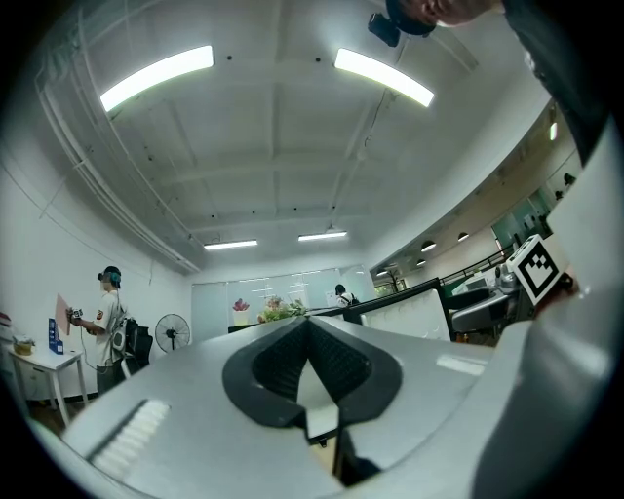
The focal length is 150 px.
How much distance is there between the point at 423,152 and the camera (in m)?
2.49

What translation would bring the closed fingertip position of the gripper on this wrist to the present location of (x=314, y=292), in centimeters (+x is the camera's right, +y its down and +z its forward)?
(10.6, 141.0, 450.6)

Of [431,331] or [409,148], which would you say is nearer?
[431,331]

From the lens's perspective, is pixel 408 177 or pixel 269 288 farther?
pixel 269 288

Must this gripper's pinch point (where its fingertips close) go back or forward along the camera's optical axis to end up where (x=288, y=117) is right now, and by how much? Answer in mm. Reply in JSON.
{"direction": "forward", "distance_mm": 1805}

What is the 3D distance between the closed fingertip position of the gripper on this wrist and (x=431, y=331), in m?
0.63

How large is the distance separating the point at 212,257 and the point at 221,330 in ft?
7.50

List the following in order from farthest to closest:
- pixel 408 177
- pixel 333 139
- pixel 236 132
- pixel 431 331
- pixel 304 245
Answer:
pixel 304 245 > pixel 408 177 > pixel 333 139 > pixel 236 132 > pixel 431 331

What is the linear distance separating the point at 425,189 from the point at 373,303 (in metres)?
3.77

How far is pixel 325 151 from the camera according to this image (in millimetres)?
2652

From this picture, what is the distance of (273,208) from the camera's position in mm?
3822

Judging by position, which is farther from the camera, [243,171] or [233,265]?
[233,265]

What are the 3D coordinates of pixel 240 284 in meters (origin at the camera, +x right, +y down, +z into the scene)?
(-2.148, 1.115, 4.165)

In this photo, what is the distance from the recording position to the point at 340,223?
4785mm

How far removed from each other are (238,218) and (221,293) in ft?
7.44

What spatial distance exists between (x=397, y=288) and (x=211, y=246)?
19.494ft

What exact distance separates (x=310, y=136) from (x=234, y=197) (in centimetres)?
216.0

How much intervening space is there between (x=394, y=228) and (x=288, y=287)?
12.189 feet

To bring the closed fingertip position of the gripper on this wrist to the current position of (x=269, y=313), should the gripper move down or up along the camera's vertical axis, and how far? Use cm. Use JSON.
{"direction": "down", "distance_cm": 18.5}

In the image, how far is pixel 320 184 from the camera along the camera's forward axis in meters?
3.41

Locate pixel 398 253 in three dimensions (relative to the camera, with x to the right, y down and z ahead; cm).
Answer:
(281.0, 20.3, 432.8)

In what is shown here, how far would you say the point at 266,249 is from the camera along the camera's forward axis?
4.87 meters

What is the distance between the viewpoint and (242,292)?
4.06 m

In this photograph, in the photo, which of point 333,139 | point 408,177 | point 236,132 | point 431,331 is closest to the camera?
point 431,331

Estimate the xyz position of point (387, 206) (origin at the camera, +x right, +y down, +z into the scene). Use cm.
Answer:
(232.0, -125.9, 407.7)

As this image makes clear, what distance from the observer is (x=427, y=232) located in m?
3.29

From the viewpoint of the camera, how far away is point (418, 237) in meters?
3.46
